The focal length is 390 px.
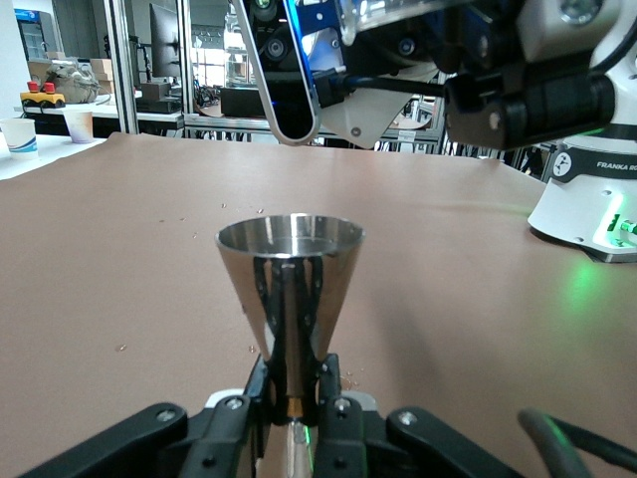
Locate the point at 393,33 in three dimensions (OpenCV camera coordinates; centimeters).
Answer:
(3.8, -10.9, 20.0)

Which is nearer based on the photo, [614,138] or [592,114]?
[592,114]

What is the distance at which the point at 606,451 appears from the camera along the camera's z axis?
0.266 m

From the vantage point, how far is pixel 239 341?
345mm

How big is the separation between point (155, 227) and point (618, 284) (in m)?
0.640

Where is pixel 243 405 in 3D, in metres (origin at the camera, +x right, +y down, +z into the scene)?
(-0.024, 0.050, 0.118)

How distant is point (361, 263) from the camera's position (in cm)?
50.4

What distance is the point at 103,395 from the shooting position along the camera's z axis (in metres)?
0.277

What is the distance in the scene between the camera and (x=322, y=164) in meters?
1.008

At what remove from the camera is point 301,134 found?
22.6 cm

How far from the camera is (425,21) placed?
7.28 inches

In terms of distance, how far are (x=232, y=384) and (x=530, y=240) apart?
20.96 inches

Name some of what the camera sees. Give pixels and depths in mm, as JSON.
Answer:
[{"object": "jigger", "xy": [290, 289], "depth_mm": 105}]

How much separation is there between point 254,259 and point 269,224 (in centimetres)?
3.7

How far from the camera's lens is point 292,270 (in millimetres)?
103

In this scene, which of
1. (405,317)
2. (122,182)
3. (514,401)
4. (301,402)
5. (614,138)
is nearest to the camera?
(301,402)

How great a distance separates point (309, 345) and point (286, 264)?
3.3 centimetres

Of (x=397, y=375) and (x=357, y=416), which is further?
(x=397, y=375)
